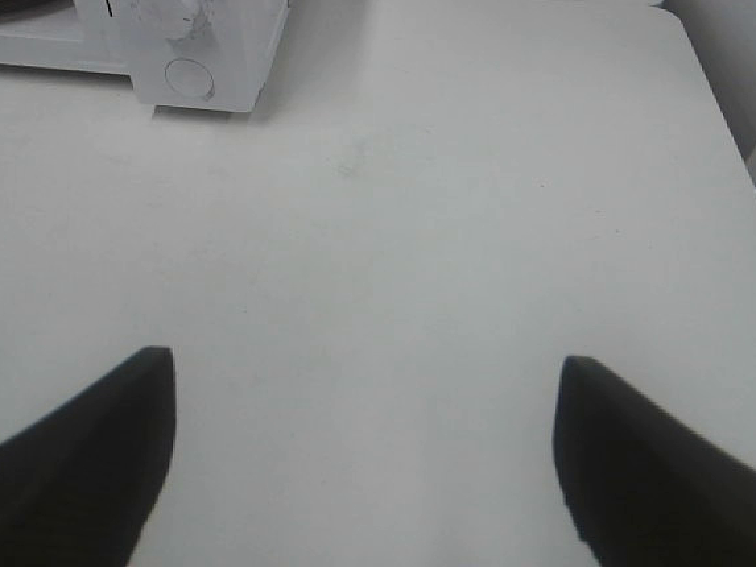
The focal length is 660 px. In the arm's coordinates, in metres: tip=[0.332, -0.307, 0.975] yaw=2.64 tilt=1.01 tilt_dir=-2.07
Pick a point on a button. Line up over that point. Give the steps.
Button: at (188, 78)
Spot straight below the gripper: below the image
Gap right in the image ≈ -0.132 m
Gap up in the image ≈ 0.346 m
Image right, in the arm's axes = (cos(yaw), sin(yaw)) = (cos(2.64), sin(2.64)) = (-0.877, 0.481)
Image up, in the arm's axes = (-sin(yaw), cos(yaw)) = (-0.481, -0.877)
Move = gap right · image right + gap up · image up = -0.132 · (-0.877, 0.481) + 0.346 · (-0.481, -0.877) = (-0.051, -0.367) m
New position = tip + move = (0.332, -0.307) + (-0.051, -0.367) = (0.281, -0.674) m
Length of the move = √((-0.051)² + (-0.367)²) = 0.371 m
Lined up to begin with (within 0.02 m)? 0.371 ≥ 0.02, so no
